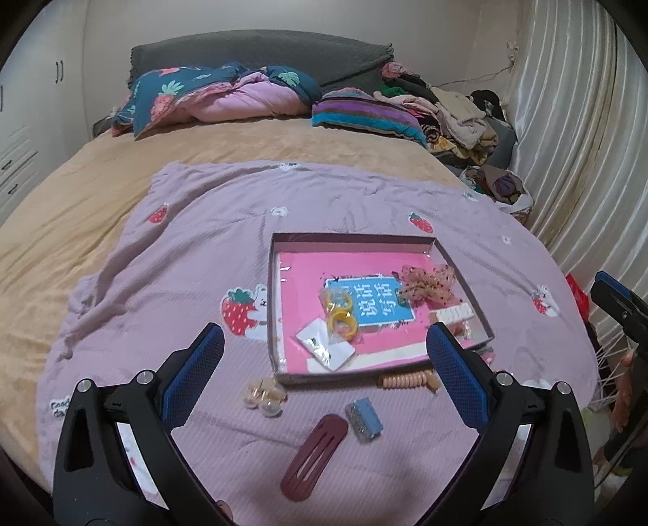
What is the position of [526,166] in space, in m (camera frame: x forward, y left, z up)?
(1.336, -1.550, 0.705)

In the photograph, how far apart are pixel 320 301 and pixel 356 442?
19.3cm

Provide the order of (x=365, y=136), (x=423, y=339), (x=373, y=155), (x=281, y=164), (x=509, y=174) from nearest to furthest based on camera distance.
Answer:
(x=423, y=339) → (x=281, y=164) → (x=373, y=155) → (x=365, y=136) → (x=509, y=174)

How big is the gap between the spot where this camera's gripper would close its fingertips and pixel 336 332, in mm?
175

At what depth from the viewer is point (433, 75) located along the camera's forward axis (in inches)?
63.92

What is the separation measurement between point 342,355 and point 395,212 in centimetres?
37.0

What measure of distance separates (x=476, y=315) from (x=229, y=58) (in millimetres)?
2099

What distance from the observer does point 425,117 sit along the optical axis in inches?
54.89

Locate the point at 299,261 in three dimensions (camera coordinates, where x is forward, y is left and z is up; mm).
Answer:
(394, 38, -5)

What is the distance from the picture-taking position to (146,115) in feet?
2.657

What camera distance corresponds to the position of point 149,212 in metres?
0.399

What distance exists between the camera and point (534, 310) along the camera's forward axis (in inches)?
14.81

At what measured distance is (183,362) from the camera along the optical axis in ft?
0.246

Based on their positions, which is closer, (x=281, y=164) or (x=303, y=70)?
(x=281, y=164)

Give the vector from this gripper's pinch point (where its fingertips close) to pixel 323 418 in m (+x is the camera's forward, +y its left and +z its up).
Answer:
(0.088, -0.001, -0.131)

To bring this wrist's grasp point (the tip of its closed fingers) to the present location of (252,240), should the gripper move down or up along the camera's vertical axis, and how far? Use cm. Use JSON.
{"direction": "up", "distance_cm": 6.4}

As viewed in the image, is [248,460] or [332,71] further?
[332,71]

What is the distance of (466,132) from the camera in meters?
1.385

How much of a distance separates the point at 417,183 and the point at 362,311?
0.542 metres

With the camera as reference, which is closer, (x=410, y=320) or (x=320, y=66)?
(x=410, y=320)

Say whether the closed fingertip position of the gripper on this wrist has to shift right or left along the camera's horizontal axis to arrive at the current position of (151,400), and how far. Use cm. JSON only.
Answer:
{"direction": "left", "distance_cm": 5.3}

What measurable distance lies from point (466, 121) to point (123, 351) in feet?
6.688

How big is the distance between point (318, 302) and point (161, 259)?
0.248 m

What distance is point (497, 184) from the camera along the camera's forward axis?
130.3cm

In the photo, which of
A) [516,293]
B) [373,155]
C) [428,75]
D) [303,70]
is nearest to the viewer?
[516,293]

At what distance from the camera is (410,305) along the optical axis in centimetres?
35.4

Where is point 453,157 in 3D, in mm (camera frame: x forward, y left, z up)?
(1531, -948, 736)
